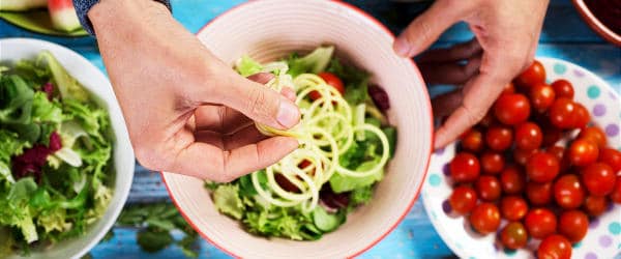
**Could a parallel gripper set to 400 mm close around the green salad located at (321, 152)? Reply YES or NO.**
YES

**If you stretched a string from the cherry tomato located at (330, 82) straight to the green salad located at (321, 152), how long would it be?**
66 mm

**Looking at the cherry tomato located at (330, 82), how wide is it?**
27 mm

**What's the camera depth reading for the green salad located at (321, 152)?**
813 mm

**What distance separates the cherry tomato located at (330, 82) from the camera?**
835 mm

